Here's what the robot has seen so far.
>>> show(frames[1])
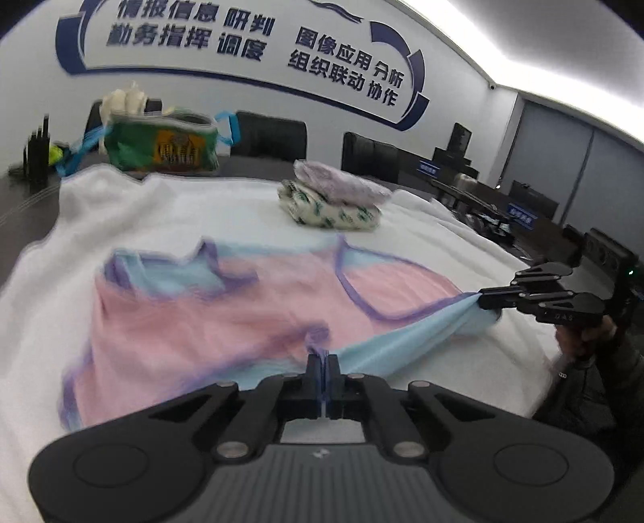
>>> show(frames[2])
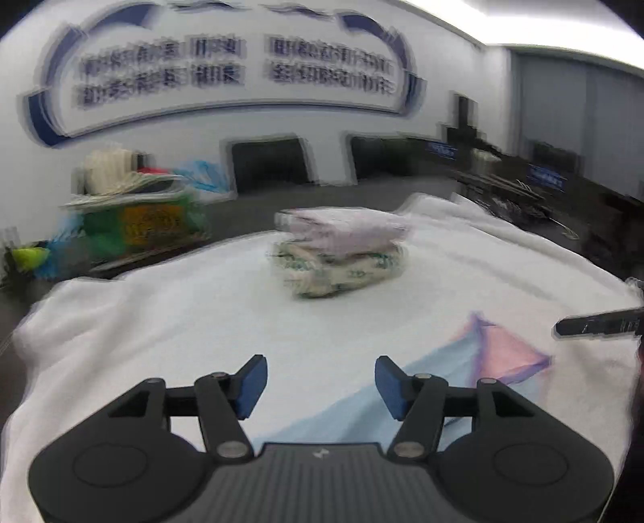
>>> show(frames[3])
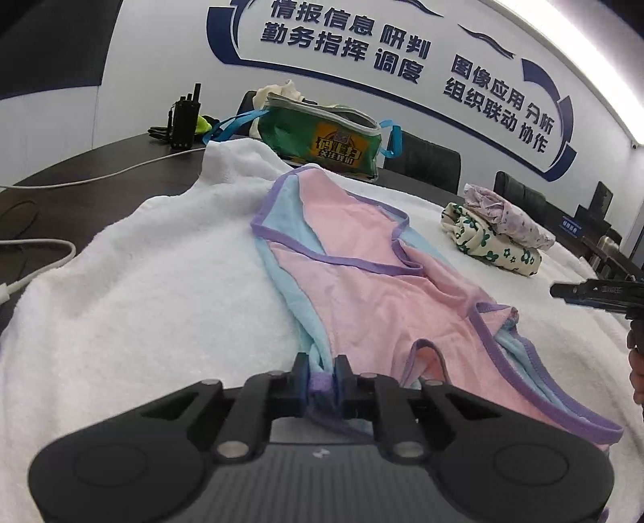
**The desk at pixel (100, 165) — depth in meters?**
around 0.390 m

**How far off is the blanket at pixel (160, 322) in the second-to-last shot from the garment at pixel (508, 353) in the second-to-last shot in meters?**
around 0.447 m

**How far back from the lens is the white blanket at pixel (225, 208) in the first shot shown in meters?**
around 0.489 m

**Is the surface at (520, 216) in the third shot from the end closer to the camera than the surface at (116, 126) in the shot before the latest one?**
no

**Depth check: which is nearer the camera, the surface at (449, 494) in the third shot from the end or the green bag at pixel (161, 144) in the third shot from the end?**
the surface at (449, 494) in the third shot from the end

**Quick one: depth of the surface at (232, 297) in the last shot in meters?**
around 0.204 m

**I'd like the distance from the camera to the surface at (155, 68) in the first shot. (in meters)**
around 1.592 m

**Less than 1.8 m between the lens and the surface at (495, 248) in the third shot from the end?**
yes

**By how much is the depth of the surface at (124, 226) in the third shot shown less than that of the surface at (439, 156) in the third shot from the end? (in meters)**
2.843 m

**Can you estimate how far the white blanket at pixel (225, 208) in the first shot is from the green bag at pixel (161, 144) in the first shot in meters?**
around 0.289 m

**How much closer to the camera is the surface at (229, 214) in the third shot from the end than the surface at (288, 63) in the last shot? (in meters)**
1.452 m

